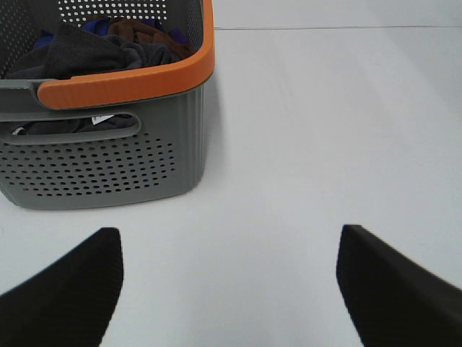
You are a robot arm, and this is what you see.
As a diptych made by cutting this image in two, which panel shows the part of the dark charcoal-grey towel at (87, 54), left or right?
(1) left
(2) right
1
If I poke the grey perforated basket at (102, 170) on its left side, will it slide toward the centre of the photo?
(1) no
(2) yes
2
